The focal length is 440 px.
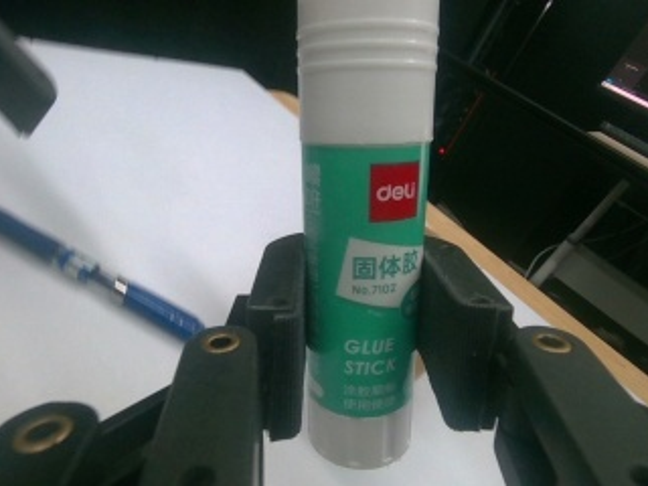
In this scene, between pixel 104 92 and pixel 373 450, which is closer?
pixel 373 450

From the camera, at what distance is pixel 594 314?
180.4 cm

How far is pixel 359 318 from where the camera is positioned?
8.5cm

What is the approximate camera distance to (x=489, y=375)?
71mm

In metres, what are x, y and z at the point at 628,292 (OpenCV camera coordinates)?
(1.010, 0.165, 1.473)

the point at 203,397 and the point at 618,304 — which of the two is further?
the point at 618,304

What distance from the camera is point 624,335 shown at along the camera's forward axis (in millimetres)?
1741

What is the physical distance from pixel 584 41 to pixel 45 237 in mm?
1946

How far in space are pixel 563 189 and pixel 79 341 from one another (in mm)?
1695

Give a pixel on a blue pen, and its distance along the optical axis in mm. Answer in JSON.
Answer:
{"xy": [88, 268], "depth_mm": 213}

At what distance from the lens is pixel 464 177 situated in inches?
77.60

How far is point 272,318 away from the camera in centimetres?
6.9

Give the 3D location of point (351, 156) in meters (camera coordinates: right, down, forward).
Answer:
(0.005, -0.015, 0.077)

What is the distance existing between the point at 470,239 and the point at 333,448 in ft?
1.429

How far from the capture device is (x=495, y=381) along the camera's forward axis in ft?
0.230

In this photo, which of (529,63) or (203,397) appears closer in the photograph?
(203,397)

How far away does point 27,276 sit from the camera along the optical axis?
0.206 metres

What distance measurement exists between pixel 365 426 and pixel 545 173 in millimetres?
1765
